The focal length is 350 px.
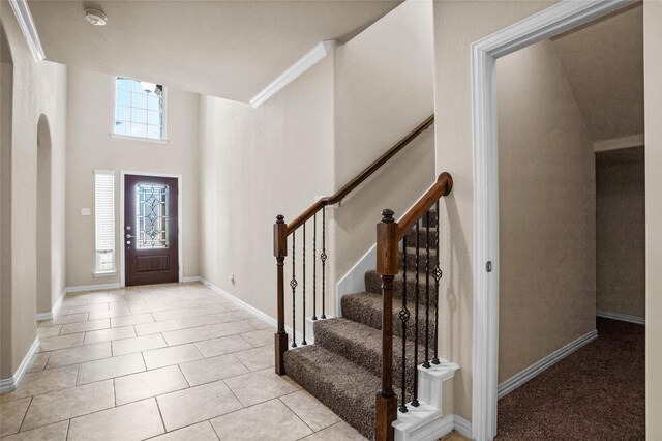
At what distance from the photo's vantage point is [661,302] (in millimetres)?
1268

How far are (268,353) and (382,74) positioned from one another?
2.71 meters

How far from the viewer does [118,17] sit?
8.39ft

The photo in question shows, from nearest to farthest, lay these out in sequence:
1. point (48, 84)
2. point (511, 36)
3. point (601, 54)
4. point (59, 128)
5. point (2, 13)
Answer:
point (511, 36) → point (2, 13) → point (601, 54) → point (48, 84) → point (59, 128)

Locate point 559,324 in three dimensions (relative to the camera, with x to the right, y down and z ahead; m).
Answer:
(1.84, 0.84, 2.84)

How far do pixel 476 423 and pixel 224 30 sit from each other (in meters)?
3.11

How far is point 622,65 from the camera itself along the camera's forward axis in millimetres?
2598

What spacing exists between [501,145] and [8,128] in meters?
3.33

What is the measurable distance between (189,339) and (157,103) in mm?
4970

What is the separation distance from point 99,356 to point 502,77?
3863mm

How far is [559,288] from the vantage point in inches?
111

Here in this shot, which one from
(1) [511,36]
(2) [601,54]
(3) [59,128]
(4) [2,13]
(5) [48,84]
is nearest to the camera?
(1) [511,36]

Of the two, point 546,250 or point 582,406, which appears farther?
point 546,250

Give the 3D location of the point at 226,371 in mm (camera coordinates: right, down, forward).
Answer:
(-824, 1181, 2762)

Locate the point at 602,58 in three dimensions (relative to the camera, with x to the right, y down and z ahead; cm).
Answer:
(203, -121, 263)

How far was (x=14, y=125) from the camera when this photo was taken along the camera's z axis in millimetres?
2506

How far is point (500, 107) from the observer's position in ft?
7.55

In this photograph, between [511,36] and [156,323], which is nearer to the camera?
[511,36]

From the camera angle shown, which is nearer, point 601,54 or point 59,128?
point 601,54

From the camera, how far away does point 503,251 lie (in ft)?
7.54

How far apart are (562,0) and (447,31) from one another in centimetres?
60

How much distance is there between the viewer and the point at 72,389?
2451 mm

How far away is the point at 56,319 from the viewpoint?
13.7 ft
